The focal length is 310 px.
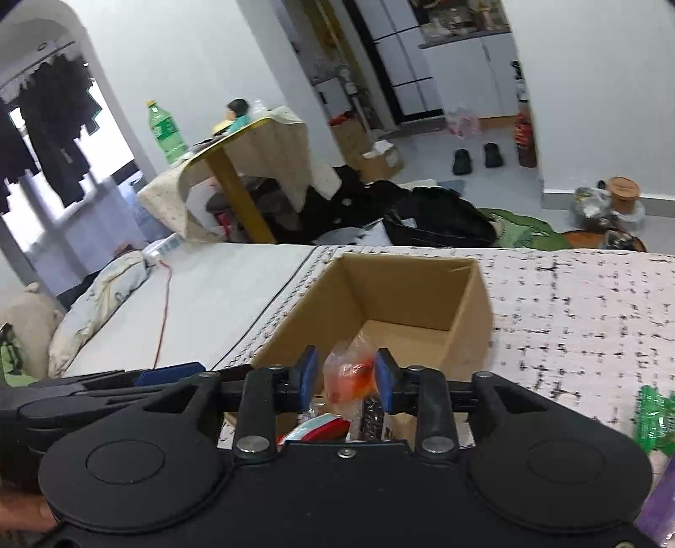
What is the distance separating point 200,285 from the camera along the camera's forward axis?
2.251 feet

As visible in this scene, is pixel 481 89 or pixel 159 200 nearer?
pixel 159 200

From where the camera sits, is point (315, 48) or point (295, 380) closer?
point (295, 380)

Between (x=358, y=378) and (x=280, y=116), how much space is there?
84.8cm

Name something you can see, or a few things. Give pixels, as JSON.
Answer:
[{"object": "green packet", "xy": [656, 415]}]

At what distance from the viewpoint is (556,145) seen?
0.94 meters

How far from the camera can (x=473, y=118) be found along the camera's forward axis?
195.0 centimetres

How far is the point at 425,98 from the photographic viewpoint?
2.64m

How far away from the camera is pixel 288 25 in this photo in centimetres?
224.4

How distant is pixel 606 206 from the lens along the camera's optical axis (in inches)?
32.63

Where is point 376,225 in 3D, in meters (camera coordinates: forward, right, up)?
(1.215, 0.116, 0.205)

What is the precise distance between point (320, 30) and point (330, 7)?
287 mm

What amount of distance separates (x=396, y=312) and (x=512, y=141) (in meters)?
1.94

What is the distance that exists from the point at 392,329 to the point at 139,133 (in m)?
1.66

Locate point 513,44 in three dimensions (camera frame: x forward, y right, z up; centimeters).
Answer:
(150.8, 115.7, 162.7)

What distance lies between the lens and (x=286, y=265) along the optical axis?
1.923 ft

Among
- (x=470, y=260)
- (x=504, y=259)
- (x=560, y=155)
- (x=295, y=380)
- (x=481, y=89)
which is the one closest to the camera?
(x=295, y=380)

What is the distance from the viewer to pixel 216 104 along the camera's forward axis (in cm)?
144.6
